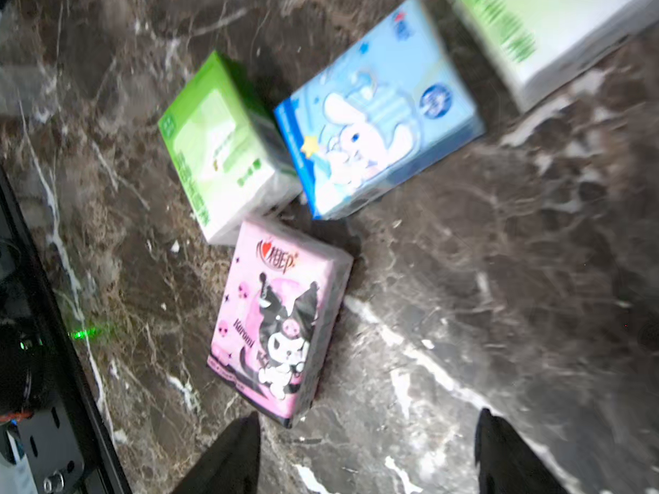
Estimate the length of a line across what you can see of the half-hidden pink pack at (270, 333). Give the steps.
True span: about 7.3 cm
Edges: (251, 402), (300, 233)
Span in pixels = sqrt((300 - 251)^2 + (402 - 233)^2) = 176 px
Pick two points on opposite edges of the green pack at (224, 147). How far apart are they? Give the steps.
True span: about 7.2 cm
Edges: (194, 75), (253, 213)
Span in pixels = sqrt((253 - 194)^2 + (213 - 75)^2) = 150 px
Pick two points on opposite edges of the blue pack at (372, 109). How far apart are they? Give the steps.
True span: about 7.0 cm
Edges: (293, 158), (450, 63)
Span in pixels = sqrt((450 - 293)^2 + (158 - 63)^2) = 184 px
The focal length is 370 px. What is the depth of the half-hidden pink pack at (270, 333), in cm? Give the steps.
Depth = focal length * true span / span in pixels = 370 * 7.3 / 176 = 15.3 cm
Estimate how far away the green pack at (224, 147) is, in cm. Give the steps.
Depth = focal length * true span / span in pixels = 370 * 7.2 / 150 = 17.8 cm
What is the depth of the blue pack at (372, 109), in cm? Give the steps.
Depth = focal length * true span / span in pixels = 370 * 7.0 / 184 = 14.1 cm
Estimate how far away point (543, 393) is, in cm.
13.5
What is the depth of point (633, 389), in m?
0.12
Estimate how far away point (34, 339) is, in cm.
27.5
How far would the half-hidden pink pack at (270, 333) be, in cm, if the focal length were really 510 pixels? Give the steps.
Depth = focal length * true span / span in pixels = 510 * 7.3 / 176 = 21.2 cm
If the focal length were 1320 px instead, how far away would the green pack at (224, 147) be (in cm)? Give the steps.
Depth = focal length * true span / span in pixels = 1320 * 7.2 / 150 = 63.4 cm
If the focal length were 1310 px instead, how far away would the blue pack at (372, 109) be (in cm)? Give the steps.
Depth = focal length * true span / span in pixels = 1310 * 7.0 / 184 = 49.8 cm
